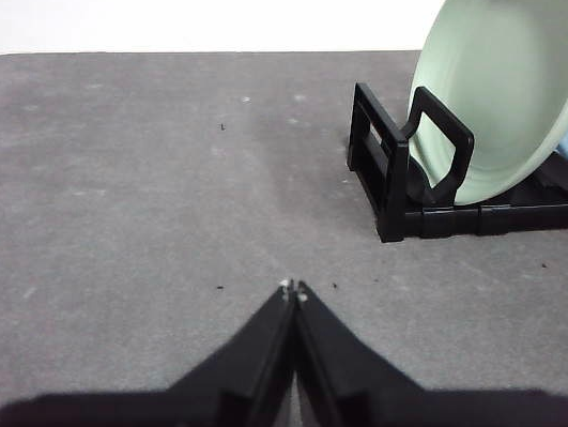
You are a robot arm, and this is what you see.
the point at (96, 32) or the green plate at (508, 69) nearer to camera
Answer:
It looks like the green plate at (508, 69) is nearer.
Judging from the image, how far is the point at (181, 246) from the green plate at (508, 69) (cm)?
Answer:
It comes to 26.8 centimeters.
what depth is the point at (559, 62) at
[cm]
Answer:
Depth: 30.0 centimeters.
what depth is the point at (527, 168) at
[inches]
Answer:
About 11.5 inches from the camera.
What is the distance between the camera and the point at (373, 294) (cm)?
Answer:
Depth: 29.9 centimeters.
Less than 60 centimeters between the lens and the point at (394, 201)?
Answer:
Yep.
